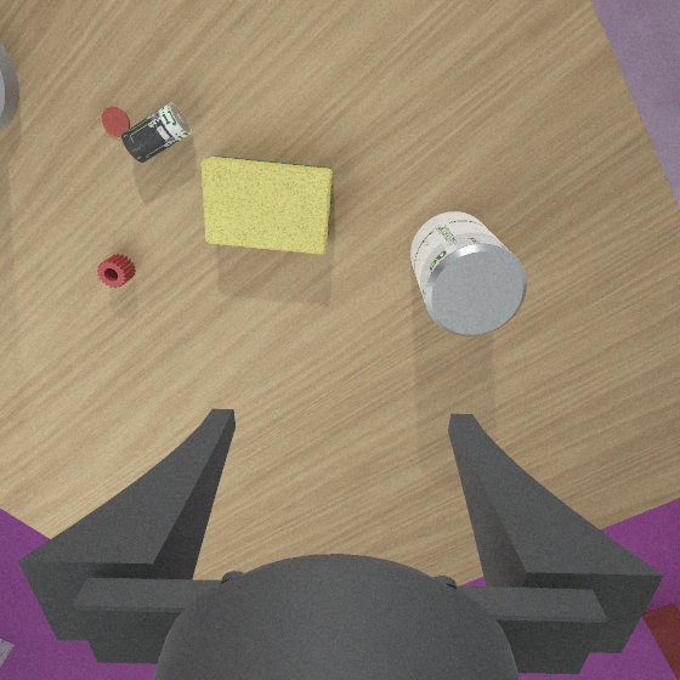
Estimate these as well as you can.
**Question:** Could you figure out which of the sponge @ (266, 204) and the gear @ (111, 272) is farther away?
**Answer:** the gear

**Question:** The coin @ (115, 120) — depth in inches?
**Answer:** 14.6 in

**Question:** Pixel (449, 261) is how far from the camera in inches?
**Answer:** 12.1 in

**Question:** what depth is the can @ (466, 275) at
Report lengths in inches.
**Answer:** 12.3 in

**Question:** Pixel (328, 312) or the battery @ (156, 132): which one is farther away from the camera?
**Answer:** pixel (328, 312)

